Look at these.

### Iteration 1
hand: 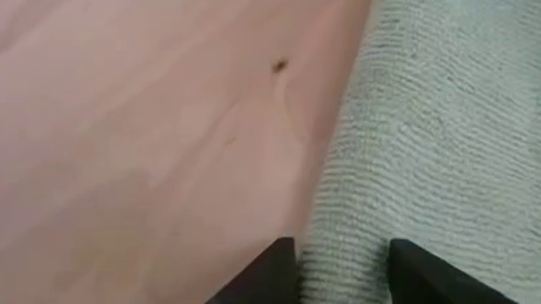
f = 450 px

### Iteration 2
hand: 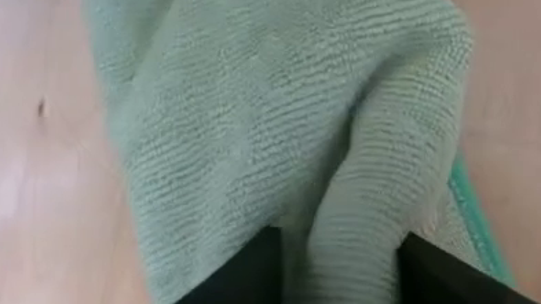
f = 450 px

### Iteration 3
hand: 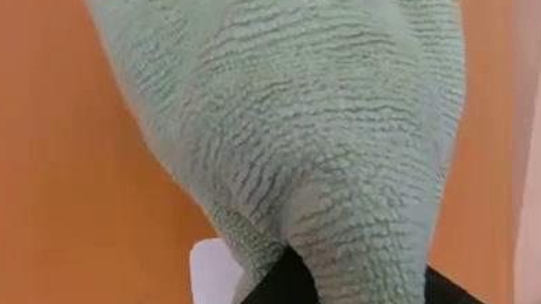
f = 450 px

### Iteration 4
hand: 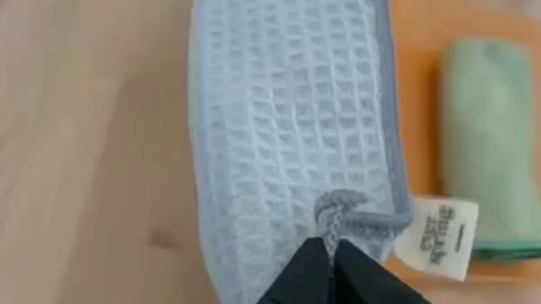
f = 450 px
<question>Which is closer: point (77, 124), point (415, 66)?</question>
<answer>point (77, 124)</answer>
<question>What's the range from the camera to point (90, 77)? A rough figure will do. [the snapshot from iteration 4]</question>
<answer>14 inches</answer>
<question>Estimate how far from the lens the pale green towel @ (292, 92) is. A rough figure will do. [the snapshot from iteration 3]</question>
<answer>3 inches</answer>
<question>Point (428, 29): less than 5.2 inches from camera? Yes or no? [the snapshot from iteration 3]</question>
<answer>yes</answer>
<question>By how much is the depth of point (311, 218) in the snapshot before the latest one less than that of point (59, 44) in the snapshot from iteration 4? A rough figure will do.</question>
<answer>11 inches</answer>
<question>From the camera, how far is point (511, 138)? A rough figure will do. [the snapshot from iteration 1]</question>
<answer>5 inches</answer>
